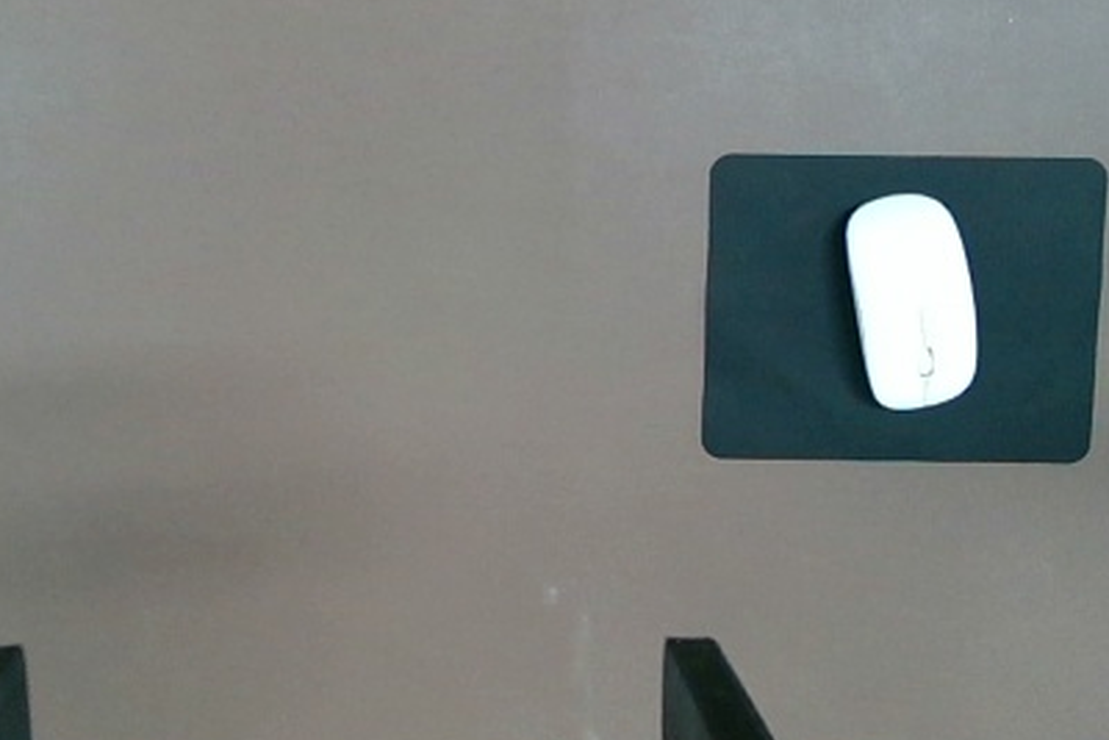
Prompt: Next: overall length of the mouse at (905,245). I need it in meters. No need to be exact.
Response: About 0.11 meters

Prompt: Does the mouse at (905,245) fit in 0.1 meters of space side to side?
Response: Yes

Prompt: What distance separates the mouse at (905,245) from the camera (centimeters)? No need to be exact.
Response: About 54 centimeters

